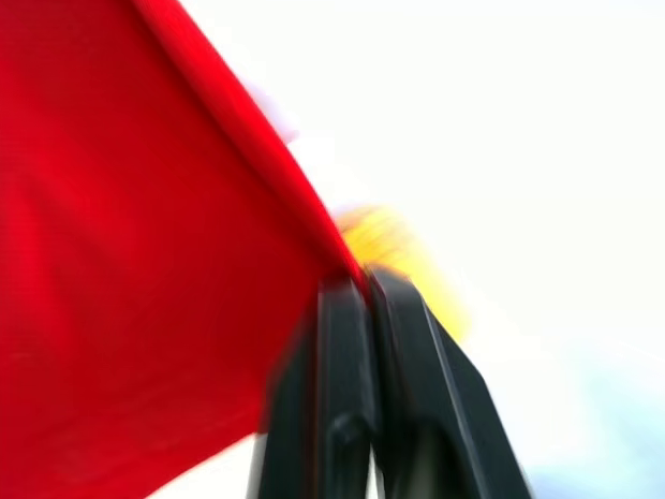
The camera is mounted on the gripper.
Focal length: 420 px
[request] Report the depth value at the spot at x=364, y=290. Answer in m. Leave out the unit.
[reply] 0.076
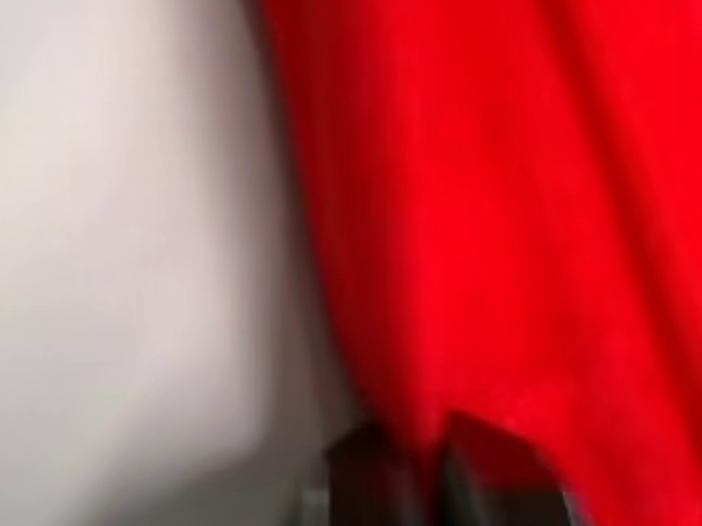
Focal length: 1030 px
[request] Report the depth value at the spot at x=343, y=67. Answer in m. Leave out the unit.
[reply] 0.095
